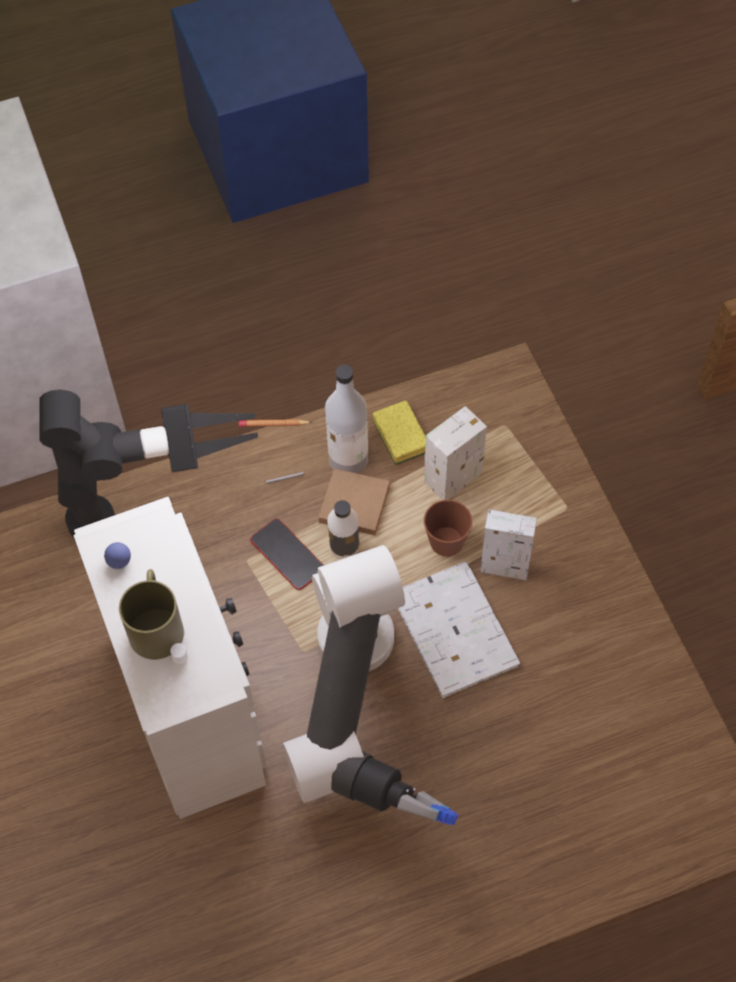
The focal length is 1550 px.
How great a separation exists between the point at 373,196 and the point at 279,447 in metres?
1.638

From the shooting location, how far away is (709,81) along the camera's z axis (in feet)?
15.223

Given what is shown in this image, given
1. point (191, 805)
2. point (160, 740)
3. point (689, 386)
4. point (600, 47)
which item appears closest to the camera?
point (160, 740)

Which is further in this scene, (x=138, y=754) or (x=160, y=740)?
(x=138, y=754)

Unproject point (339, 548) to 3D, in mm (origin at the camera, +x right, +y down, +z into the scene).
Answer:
(-52, 105, 2838)

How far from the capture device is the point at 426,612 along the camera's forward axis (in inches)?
110.62

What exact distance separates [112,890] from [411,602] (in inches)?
28.58

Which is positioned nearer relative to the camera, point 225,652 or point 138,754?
point 225,652

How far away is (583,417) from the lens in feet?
13.325

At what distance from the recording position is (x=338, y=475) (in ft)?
9.655

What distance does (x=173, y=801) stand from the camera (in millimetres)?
2558

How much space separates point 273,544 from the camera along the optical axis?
113.71 inches

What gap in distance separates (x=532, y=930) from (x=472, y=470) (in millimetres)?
854

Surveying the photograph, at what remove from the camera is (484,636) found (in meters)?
2.785

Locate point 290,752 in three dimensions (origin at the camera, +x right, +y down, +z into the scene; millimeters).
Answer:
(-126, 427, 2525)

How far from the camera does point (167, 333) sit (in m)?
4.213

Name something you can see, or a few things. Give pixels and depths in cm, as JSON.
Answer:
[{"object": "ball", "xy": [117, 555], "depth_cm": 239.3}, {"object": "book", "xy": [456, 630], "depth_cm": 279.1}]

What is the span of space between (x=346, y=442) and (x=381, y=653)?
40.0cm
